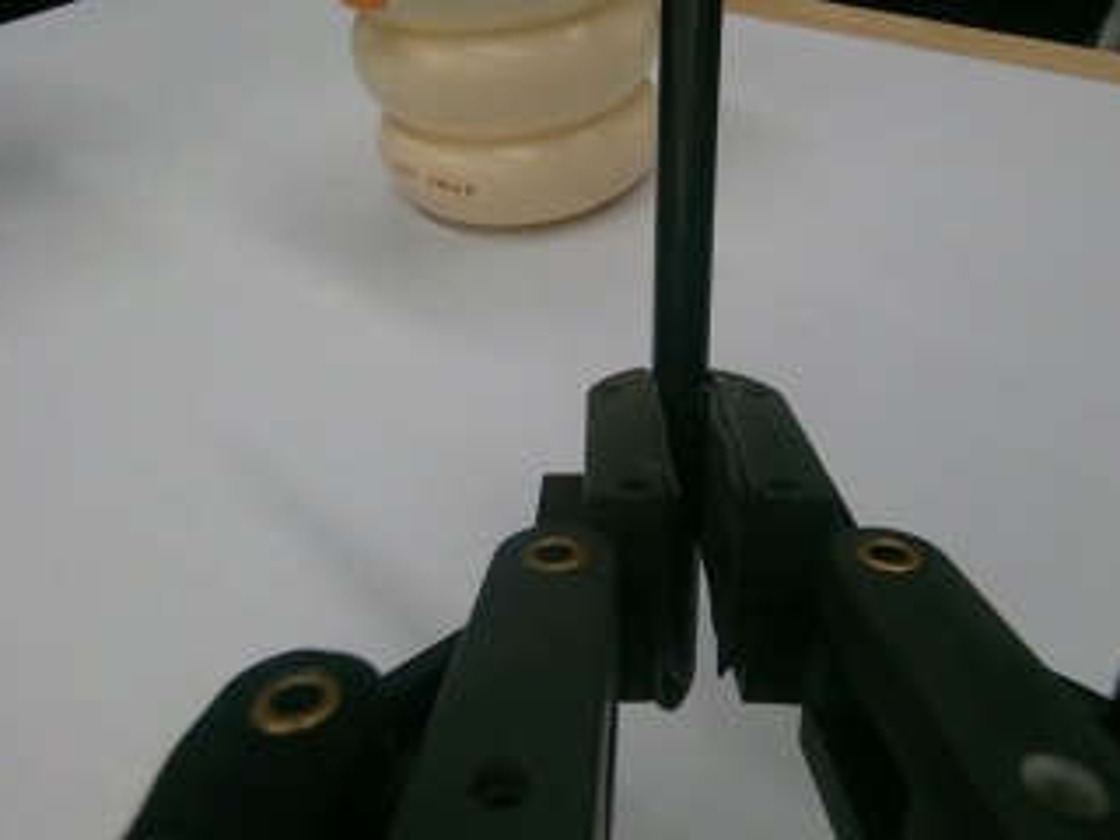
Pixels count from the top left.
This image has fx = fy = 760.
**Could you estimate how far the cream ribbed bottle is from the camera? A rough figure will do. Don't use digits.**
Twenty-three centimetres.

